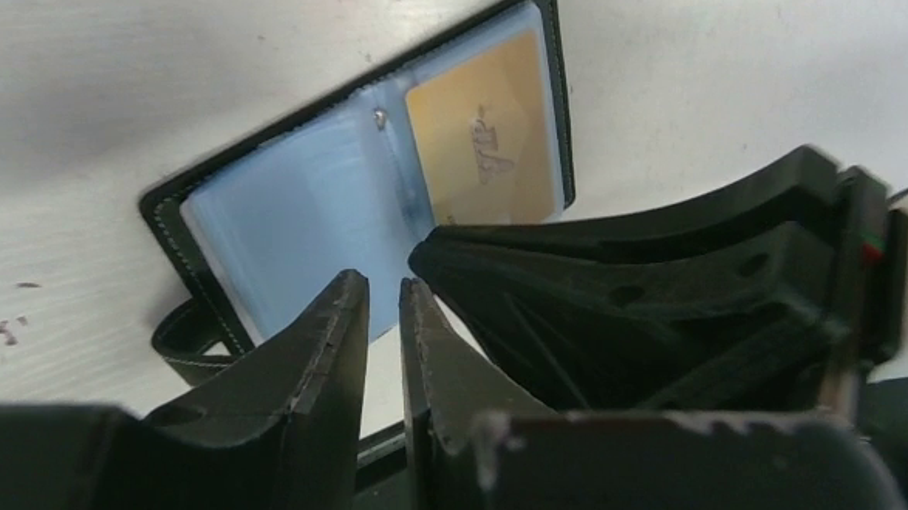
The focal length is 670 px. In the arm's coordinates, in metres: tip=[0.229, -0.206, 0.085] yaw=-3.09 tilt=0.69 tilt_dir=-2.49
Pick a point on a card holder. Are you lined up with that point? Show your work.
Card holder: pixel (328, 192)
Going straight down, the gripper lands at: (254, 169)
Offset right in the image ≈ 0.022 m
Offset up in the image ≈ -0.012 m
Image right, in the arm's axes = (cos(yaw), sin(yaw)) = (cos(-3.09), sin(-3.09)) = (-0.999, -0.052)
Image up, in the arm's axes = (-sin(yaw), cos(yaw)) = (0.052, -0.999)
Move = offset right · image right + offset up · image up = 0.022 · (-0.999, -0.052) + (-0.012) · (0.052, -0.999) = (-0.023, 0.011) m
New position = tip + move = (0.229, -0.206) + (-0.023, 0.011) = (0.206, -0.195) m
Distance to move = √((-0.023)² + 0.011²) = 0.025 m
Lined up (within 0.02 m)? 0.025 ≥ 0.02, so no
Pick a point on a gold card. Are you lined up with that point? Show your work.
Gold card: pixel (478, 115)
Going straight down, the gripper lands at: (254, 169)
Offset right in the image ≈ 0.081 m
Offset up in the image ≈ 0.003 m
Image right, in the arm's axes = (cos(yaw), sin(yaw)) = (cos(-3.09), sin(-3.09)) = (-0.999, -0.052)
Image up, in the arm's axes = (-sin(yaw), cos(yaw)) = (0.052, -0.999)
Move = offset right · image right + offset up · image up = 0.081 · (-0.999, -0.052) + 0.003 · (0.052, -0.999) = (-0.081, -0.007) m
New position = tip + move = (0.229, -0.206) + (-0.081, -0.007) = (0.148, -0.213) m
Distance to move = √((-0.081)² + (-0.007)²) = 0.081 m
Lined up (within 0.02 m)? 0.081 ≥ 0.02, so no
